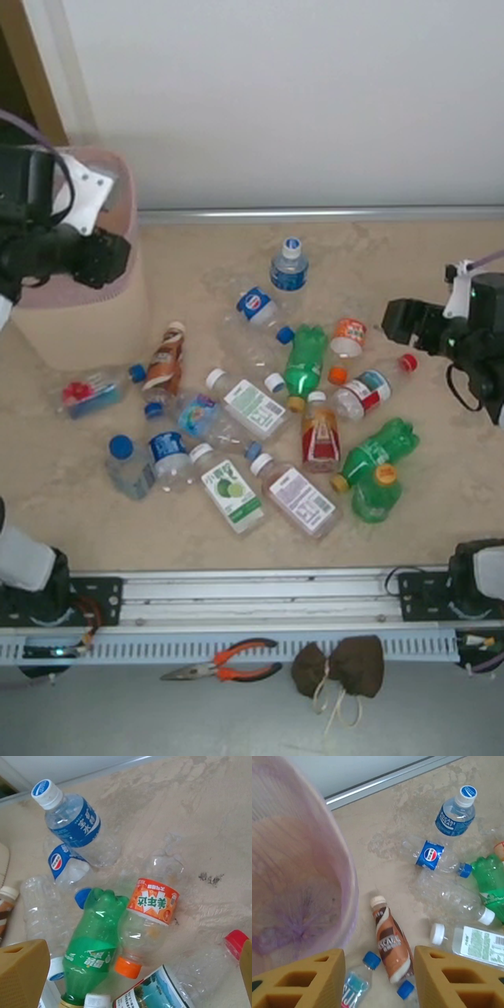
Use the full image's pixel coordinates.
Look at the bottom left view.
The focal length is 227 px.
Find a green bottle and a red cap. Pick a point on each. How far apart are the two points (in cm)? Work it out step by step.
Green bottle: at (95, 945), depth ~ 27.7 cm
Red cap: at (236, 940), depth ~ 23.1 cm
Difference in the image plane ~ 15.5 cm
Depth difference = 27.7 - 23.1 = 4.6 cm
Straight-line distance = sqrt(difference in the image plane**2 + depth difference**2) = sqrt(15.5**2 + 4.6**2) = 16.2 cm
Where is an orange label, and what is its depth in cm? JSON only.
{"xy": [150, 905], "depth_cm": 26.4}
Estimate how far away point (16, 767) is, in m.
0.647
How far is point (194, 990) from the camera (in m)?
0.259
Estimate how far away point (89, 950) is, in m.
0.273
